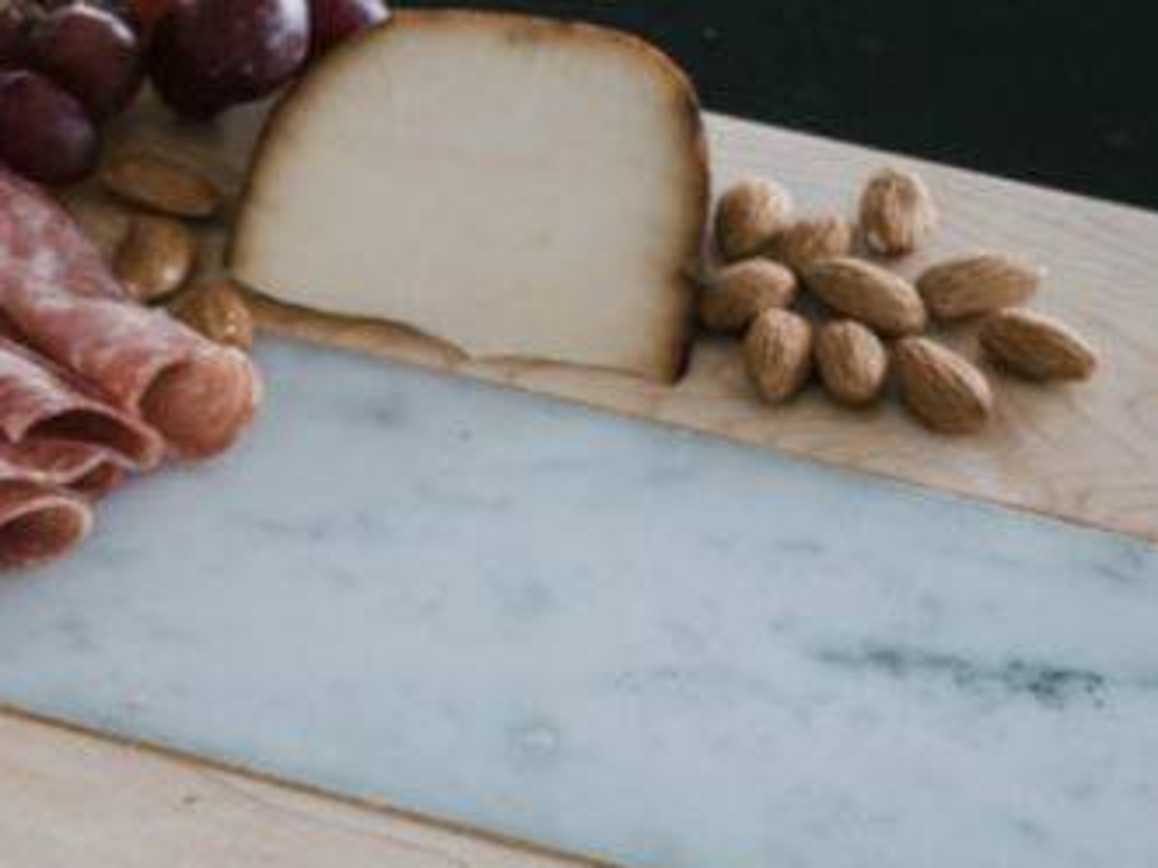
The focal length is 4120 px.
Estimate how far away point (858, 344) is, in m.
0.783
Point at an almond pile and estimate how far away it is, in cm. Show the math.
Position in the image: (876, 306)
Endpoints: (722, 257), (1093, 369)
Span in the image = √((1093 − 722)² + (369 − 257)²) = 388 px
Real span ≈ 7.4 cm
Distance = focal length × real span ÷ span in the image = 4120 × 7.4 ÷ 388 = 78.6 cm
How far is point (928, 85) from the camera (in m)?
0.934
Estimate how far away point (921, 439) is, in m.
0.781
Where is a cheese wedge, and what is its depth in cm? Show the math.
Position in the image: (488, 190)
Endpoints: (253, 162), (701, 215)
Span in the image = √((701 − 253)² + (215 − 162)²) = 451 px
Real span ≈ 8.6 cm
Distance = focal length × real span ÷ span in the image = 4120 × 8.6 ÷ 451 = 78.6 cm
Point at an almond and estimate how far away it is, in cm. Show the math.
Position in the image: (977, 285)
Endpoints: (921, 292), (1040, 274)
Span in the image = √((1040 − 921)² + (292 − 274)²) = 120 px
Real span ≈ 2.3 cm
Distance = focal length × real span ÷ span in the image = 4120 × 2.3 ÷ 120 = 79.0 cm
